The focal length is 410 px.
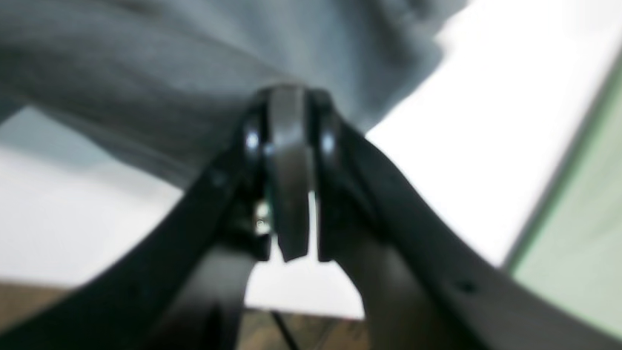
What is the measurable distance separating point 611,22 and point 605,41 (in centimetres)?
1.2

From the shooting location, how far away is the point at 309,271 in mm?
222

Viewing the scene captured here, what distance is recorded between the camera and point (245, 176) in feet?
0.289

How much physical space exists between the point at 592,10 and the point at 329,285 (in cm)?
23.2

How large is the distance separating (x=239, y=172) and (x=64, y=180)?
0.104m

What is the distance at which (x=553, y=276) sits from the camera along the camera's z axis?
1.089ft

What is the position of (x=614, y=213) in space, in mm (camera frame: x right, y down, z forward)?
(250, 31, 338)

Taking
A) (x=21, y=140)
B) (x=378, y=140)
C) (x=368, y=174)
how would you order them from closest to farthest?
1. (x=368, y=174)
2. (x=21, y=140)
3. (x=378, y=140)

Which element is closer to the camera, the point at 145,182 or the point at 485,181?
the point at 145,182

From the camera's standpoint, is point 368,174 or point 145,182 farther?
point 145,182

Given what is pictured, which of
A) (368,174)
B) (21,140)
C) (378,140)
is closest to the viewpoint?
(368,174)

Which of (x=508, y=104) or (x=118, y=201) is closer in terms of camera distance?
(x=118, y=201)

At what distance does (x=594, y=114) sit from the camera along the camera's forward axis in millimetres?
284

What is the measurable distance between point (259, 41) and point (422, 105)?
10.1cm

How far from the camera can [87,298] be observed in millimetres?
55

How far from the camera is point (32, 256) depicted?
0.159 meters

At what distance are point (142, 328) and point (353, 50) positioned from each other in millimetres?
151

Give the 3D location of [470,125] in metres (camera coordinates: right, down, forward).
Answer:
(0.093, -0.029, 0.237)

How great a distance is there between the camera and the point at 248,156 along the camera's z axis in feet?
0.298

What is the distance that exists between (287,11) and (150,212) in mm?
101

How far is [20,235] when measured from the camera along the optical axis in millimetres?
154

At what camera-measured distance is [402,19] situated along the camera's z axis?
0.174m

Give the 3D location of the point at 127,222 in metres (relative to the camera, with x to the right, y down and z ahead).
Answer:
(-0.076, 0.019, 0.169)
